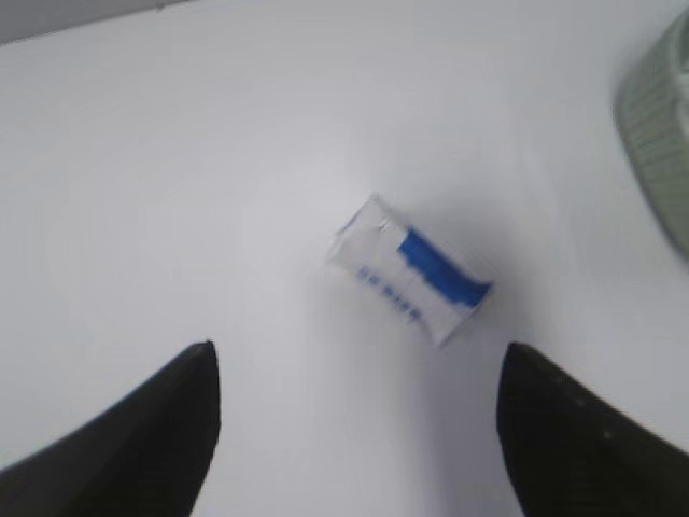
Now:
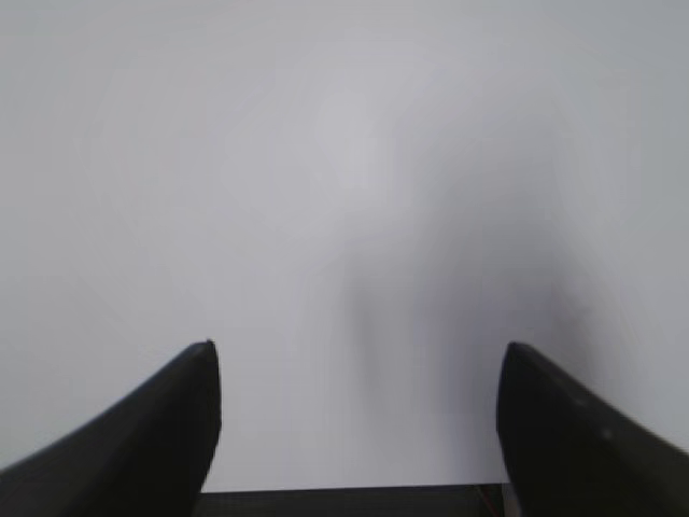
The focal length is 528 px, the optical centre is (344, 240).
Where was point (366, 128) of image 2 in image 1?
out of view
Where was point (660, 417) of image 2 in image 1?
out of view
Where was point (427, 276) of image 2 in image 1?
out of view
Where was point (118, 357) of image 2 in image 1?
out of view
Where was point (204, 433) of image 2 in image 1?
on the gripper
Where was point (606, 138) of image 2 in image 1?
out of view
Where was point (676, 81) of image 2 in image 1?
out of view
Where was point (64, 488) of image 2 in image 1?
on the gripper
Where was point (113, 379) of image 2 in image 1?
out of view
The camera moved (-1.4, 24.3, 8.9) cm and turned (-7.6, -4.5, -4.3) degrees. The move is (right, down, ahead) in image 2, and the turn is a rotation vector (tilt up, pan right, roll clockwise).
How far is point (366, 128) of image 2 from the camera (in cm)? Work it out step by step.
Match in image 1: out of view, so can't triangulate
Depth by eye ≈ 26.8 cm
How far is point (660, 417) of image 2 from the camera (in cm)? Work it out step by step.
Match in image 1: out of view, so can't triangulate
Depth by eye ≈ 25.9 cm
